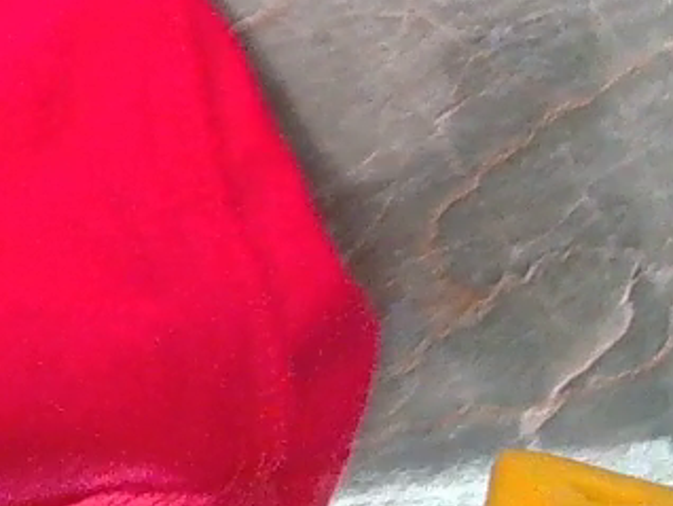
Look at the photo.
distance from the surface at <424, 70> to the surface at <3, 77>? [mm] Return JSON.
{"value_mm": 87}
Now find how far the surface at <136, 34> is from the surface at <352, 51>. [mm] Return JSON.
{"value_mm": 45}
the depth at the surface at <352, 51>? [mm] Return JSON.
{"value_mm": 167}
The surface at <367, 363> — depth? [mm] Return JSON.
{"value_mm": 168}
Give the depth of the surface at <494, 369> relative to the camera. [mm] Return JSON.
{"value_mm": 174}
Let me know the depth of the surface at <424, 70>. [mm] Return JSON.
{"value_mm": 165}
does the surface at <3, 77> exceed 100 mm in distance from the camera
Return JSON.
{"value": true}
